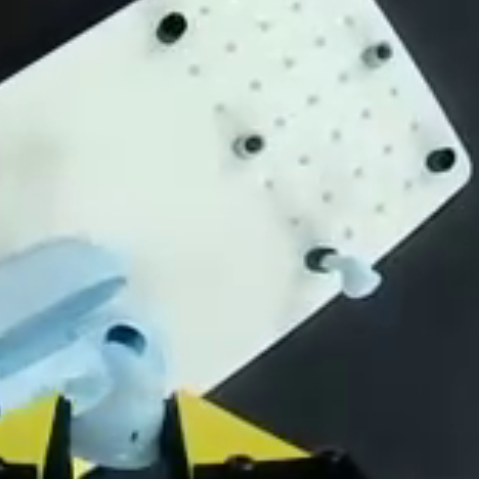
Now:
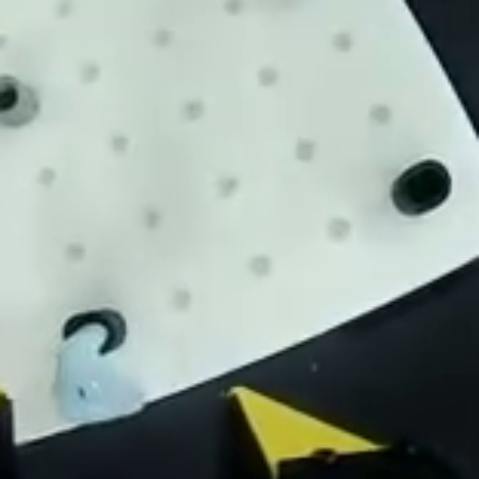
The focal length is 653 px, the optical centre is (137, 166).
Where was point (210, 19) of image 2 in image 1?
[334, 86]
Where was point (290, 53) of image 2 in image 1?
[373, 100]
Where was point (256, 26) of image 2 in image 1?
[355, 87]
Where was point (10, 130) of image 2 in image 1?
[245, 162]
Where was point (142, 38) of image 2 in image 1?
[303, 100]
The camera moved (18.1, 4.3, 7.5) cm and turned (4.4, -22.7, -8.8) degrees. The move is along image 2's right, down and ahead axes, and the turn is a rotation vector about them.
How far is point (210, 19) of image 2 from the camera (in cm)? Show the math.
Same point in image 1: (334, 86)
Lens distortion: too large to triangulate
Depth by eye ≈ 15.9 cm
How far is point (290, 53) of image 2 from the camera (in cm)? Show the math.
Same point in image 1: (373, 100)
Lens distortion: too large to triangulate
Depth by eye ≈ 15.3 cm
